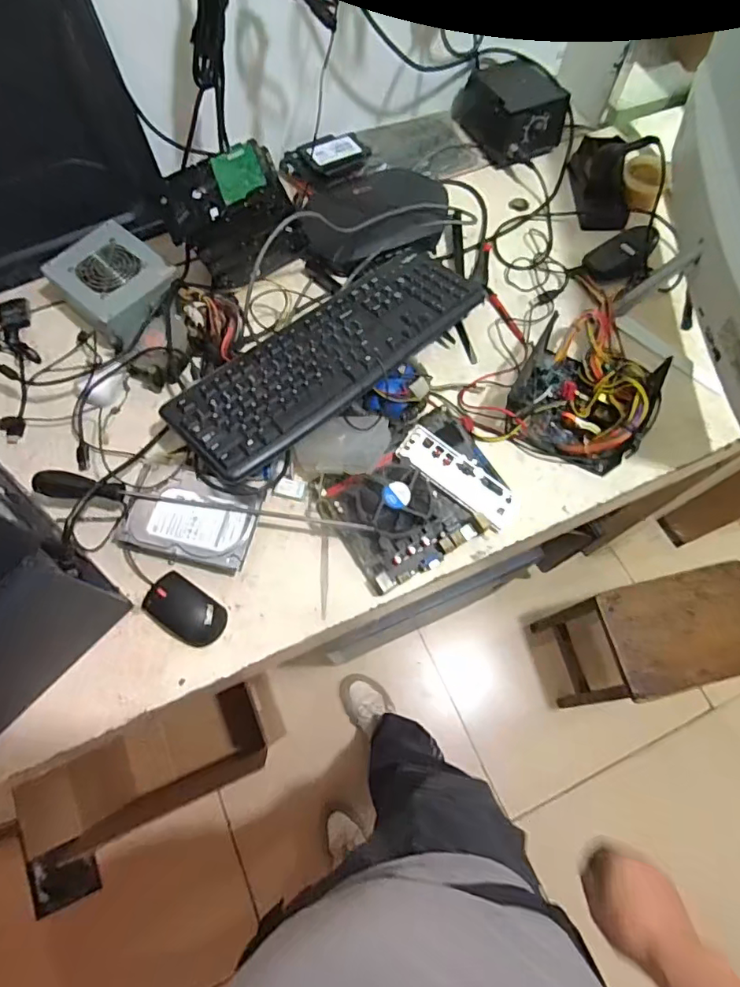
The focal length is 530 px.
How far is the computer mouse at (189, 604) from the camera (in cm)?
61.4
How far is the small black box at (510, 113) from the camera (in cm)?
84.1
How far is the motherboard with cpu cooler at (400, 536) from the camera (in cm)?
64.4
